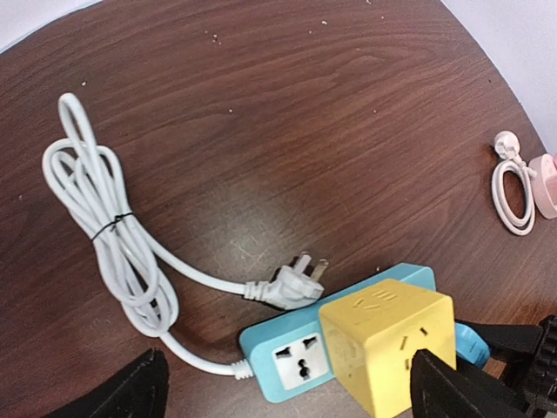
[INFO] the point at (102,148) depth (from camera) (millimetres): 191
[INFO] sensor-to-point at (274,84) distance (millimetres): 265
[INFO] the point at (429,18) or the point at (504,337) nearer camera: point at (504,337)
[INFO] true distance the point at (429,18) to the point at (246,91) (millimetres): 371
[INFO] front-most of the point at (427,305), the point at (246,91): point at (427,305)
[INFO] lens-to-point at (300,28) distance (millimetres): 292
